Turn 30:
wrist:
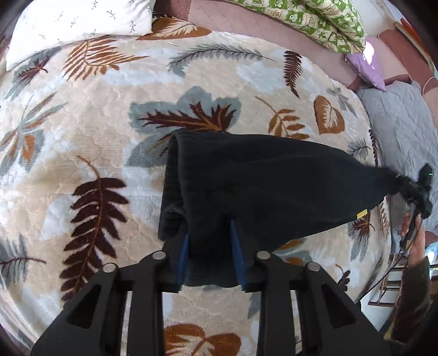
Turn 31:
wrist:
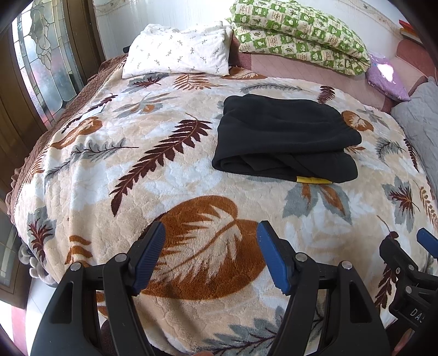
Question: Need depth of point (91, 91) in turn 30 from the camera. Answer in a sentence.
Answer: The camera sees point (91, 91) in turn 30 at a depth of 164 mm.

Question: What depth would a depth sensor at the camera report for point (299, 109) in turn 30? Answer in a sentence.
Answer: The camera is separated from point (299, 109) in turn 30 by 263 mm.

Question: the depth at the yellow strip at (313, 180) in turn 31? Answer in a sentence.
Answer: The yellow strip at (313, 180) in turn 31 lies at roughly 202 mm from the camera.

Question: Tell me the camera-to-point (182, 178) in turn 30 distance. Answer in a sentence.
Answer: The range from the camera to point (182, 178) in turn 30 is 133 mm.

